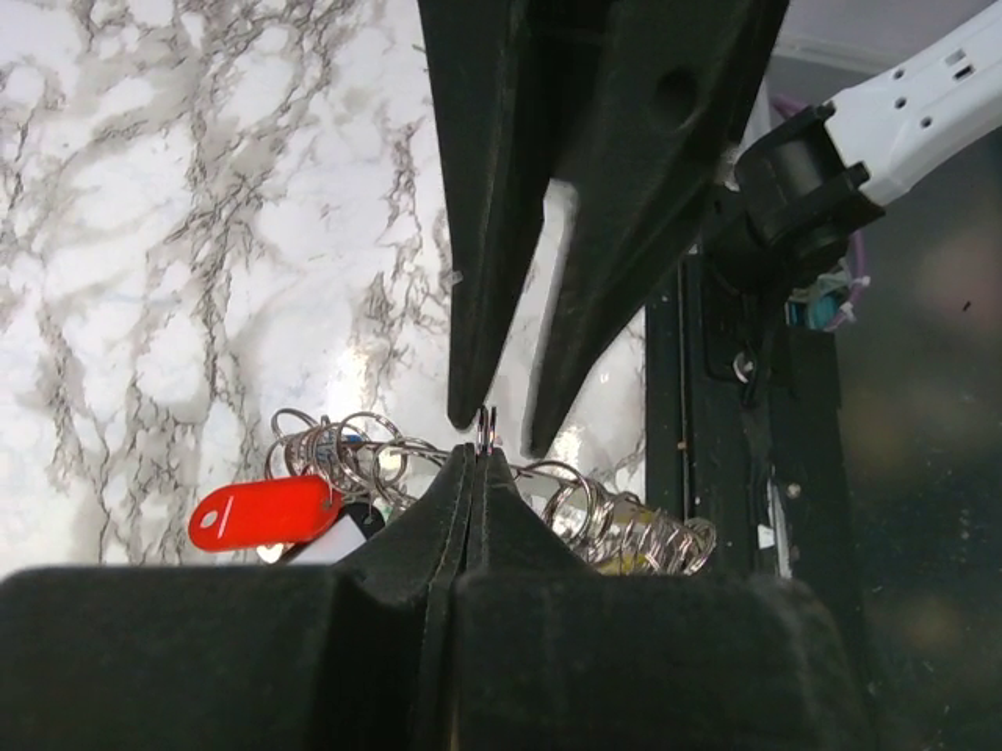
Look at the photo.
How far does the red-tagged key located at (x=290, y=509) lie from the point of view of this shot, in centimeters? It's about 17.5 centimeters away.
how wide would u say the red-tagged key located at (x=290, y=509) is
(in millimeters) About 18 millimeters across.
